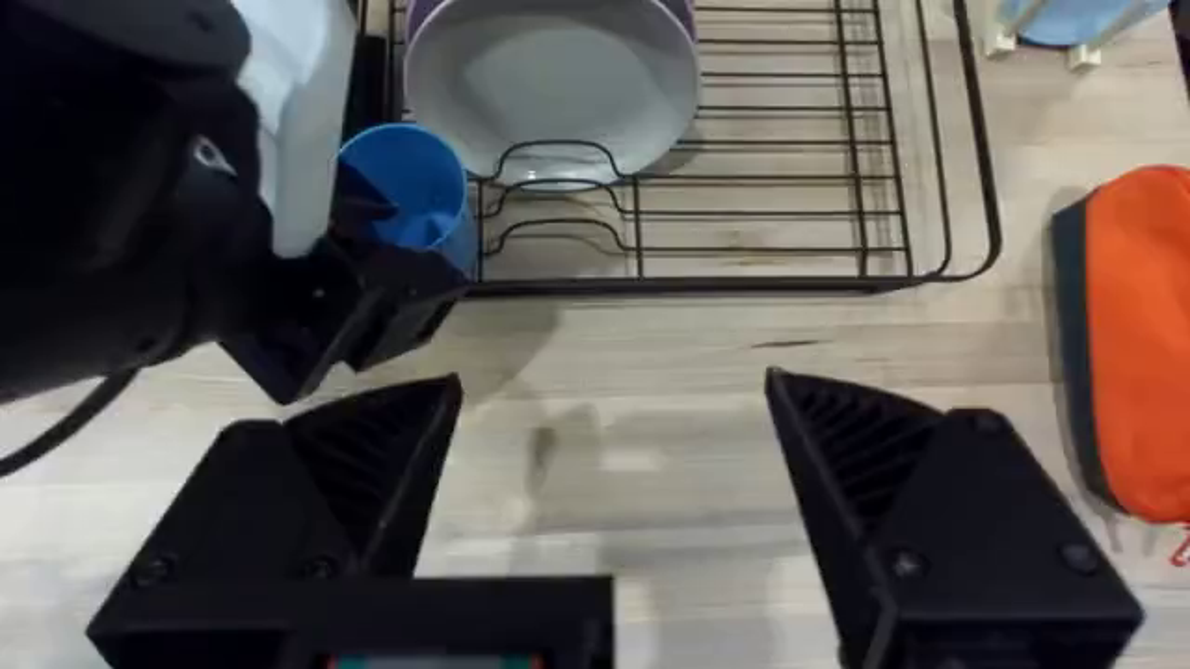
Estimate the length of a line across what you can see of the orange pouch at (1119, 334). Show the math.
Actual span: about 22.0 cm
Edges: (1119, 177), (1119, 511)
Span in pixels = 511 - 177 = 334 px
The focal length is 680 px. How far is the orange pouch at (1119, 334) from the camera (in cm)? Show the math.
Depth = focal length * actual span / span in pixels = 680 * 22.0 / 334 = 44.8 cm
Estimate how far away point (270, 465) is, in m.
0.13
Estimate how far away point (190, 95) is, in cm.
13.8
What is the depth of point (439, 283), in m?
0.28
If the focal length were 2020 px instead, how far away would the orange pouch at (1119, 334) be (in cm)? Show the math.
Depth = focal length * actual span / span in pixels = 2020 * 22.0 / 334 = 133.1 cm
